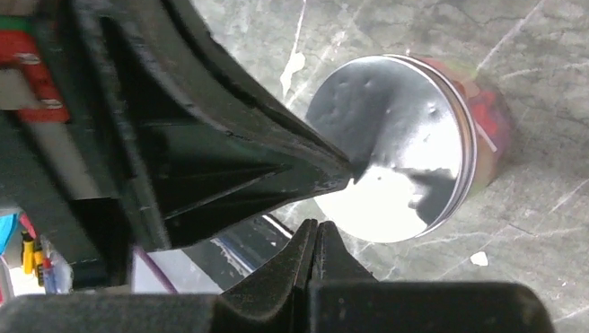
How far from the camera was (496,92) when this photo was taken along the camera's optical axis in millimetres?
185

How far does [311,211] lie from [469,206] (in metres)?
0.12

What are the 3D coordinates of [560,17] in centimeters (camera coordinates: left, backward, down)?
(-11.9, -16.4, -6.7)

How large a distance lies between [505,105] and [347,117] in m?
0.08

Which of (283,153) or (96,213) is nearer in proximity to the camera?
(96,213)

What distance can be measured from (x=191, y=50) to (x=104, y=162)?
4.2 cm

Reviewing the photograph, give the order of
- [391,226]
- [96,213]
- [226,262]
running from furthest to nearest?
[226,262] → [391,226] → [96,213]

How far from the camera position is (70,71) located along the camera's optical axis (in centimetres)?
7.6

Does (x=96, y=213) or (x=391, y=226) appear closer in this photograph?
(x=96, y=213)

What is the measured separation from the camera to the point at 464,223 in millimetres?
215

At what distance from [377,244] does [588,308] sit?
125 mm

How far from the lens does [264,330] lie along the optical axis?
0.149ft

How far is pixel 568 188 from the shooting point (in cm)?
17.4

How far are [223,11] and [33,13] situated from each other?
10.48 inches

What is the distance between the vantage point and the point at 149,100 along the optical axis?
102 mm

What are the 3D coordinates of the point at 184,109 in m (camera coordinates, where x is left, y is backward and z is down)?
(0.028, -0.105, -0.015)

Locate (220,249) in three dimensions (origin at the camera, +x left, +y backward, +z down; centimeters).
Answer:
(7.2, -39.0, 8.2)

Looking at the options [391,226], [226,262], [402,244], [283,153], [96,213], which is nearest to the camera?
[96,213]

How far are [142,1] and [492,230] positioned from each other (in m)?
0.20

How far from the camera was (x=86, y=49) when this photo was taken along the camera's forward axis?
82 mm

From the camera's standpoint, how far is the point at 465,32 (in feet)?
0.64

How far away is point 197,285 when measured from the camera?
441 millimetres

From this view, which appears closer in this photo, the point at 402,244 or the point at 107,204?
the point at 107,204
